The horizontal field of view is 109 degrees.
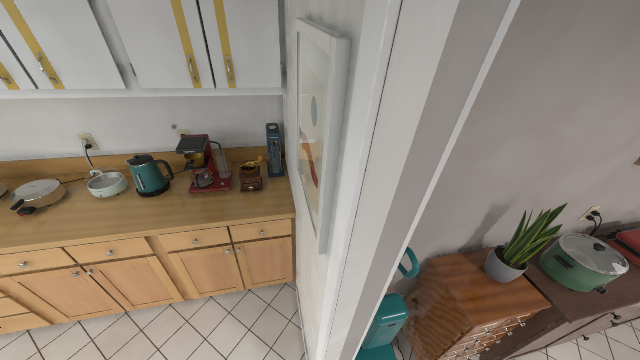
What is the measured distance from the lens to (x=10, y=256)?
114.0 cm

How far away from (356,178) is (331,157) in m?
0.126

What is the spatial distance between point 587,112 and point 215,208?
174.7cm

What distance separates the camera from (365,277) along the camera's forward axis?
530 mm

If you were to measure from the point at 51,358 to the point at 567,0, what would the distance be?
299.5 centimetres

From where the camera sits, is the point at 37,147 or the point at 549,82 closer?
the point at 549,82

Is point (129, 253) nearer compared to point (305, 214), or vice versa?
point (305, 214)

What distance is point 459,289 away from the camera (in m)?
1.141

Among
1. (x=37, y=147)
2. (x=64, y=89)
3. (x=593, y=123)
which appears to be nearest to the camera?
(x=593, y=123)

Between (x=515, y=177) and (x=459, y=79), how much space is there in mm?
1026

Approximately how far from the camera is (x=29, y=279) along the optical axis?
125.4 centimetres

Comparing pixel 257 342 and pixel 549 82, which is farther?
pixel 257 342

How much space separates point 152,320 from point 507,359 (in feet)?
8.074

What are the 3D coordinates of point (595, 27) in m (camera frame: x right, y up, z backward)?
(0.789, 0.437, -0.662)

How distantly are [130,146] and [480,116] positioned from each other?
196.0 cm

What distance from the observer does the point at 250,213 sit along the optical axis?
4.422 feet

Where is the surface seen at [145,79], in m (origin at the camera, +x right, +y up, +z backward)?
(-0.797, 0.459, -1.056)

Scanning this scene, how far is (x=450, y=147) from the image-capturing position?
1.117 ft

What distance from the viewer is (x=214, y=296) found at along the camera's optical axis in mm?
1847

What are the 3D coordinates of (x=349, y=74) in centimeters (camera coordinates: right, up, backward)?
(4.6, 16.4, -35.9)

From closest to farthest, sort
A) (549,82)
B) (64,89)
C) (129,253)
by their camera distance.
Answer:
(549,82) < (64,89) < (129,253)

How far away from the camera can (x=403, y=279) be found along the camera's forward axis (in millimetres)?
1406

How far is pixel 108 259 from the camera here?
50.95 inches
